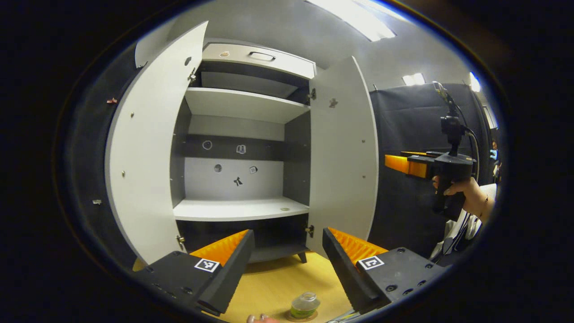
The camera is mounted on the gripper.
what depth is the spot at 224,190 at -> ~24.7 inches.
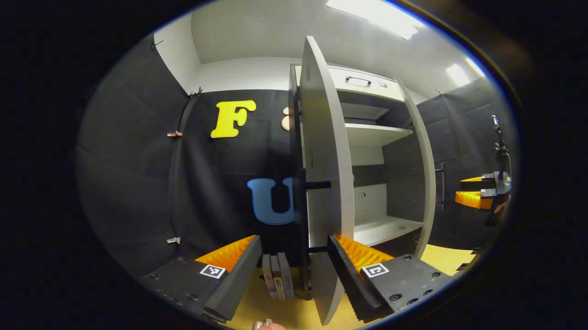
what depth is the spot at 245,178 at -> ~30.1 inches.
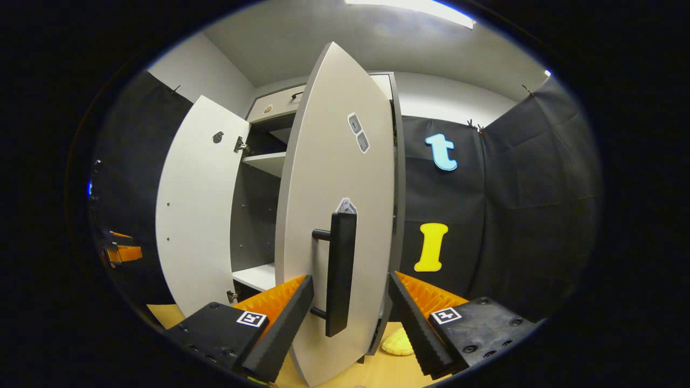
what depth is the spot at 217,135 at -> ~15.0 inches.
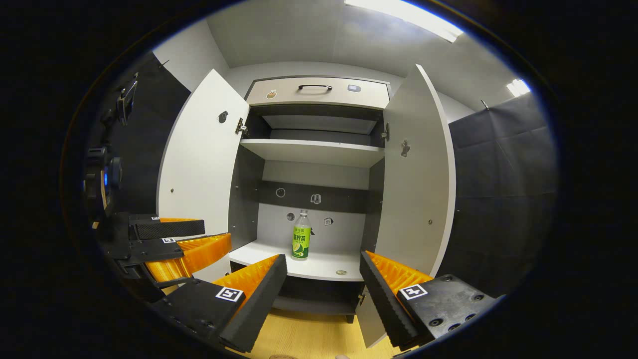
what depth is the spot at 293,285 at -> ~25.6 inches.
